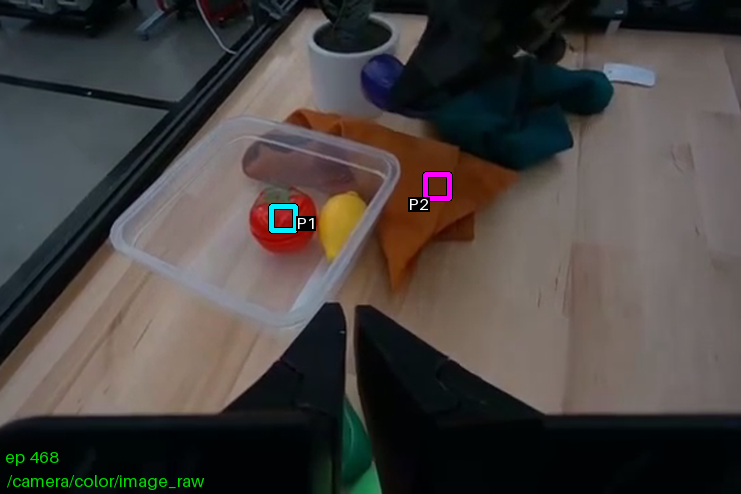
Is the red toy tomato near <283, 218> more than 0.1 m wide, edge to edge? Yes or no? No
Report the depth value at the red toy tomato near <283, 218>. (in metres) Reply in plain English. About 0.338 m from the camera.
